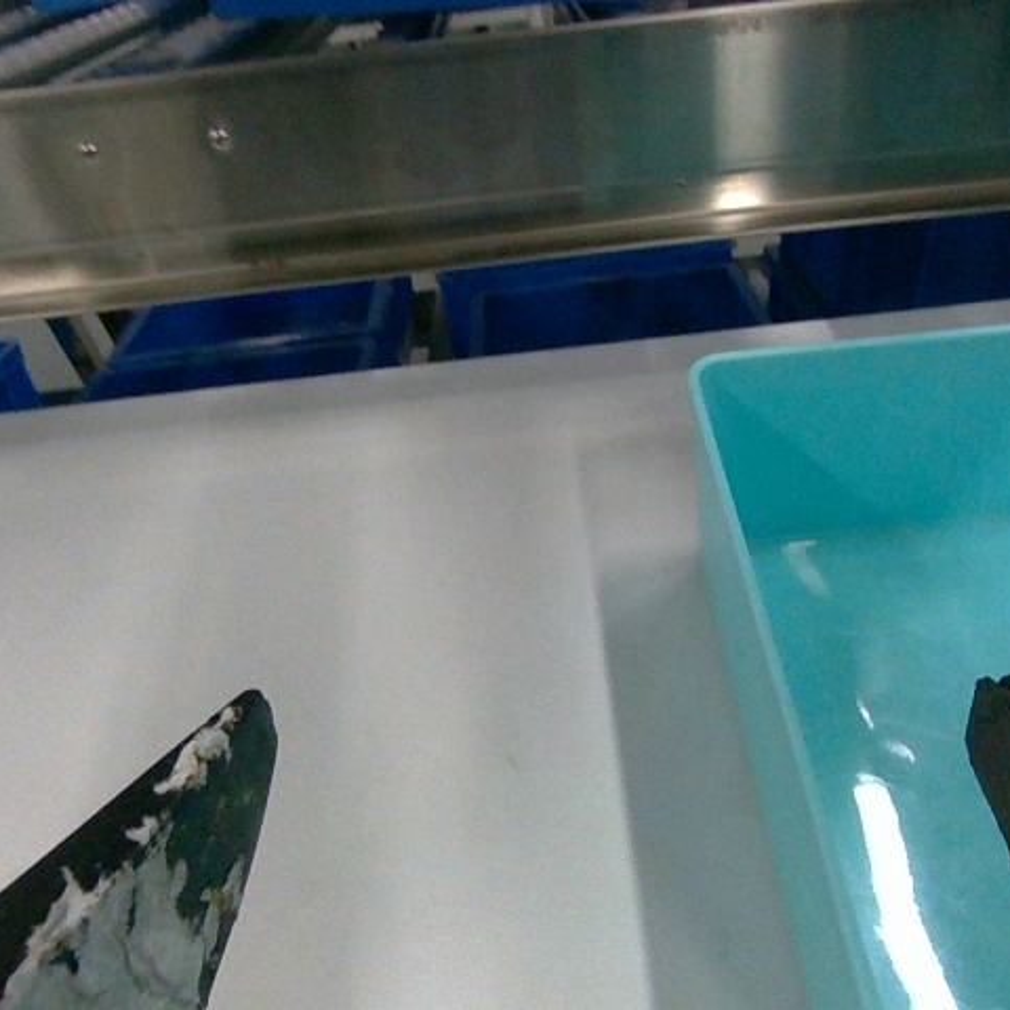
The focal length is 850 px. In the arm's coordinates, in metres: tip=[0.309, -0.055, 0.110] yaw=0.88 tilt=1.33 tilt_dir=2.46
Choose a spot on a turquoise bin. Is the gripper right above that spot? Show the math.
Turquoise bin: at (941, 510)
Spot straight below the gripper: below the picture
Offset right in the picture ≈ 0.154 m
Offset up in the picture ≈ 0.214 m
Picture right, in the arm's axes = (cos(yaw), sin(yaw)) = (cos(0.88), sin(0.88)) = (0.637, 0.771)
Picture up, in the arm's axes = (-sin(yaw), cos(yaw)) = (-0.771, 0.637)
Move = offset right · picture right + offset up · picture up = 0.154 · (0.637, 0.771) + 0.214 · (-0.771, 0.637) = (-0.067, 0.255) m
New position = tip + move = (0.309, -0.055) + (-0.067, 0.255) = (0.242, 0.200) m
Distance to move = √((-0.067)² + 0.255²) = 0.264 m
Lined up (within 0.02 m)? 0.264 ≥ 0.02, so no
